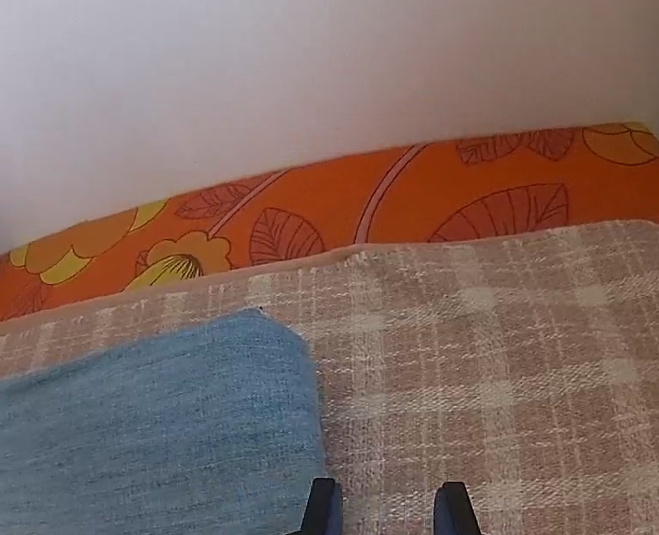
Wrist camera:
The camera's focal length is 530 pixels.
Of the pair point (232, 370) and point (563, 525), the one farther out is point (232, 370).
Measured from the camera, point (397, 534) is 16.1 cm away.
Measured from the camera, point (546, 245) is 22.4 cm away.
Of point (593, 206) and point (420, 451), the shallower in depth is point (420, 451).
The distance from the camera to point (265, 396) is 17.0 cm.
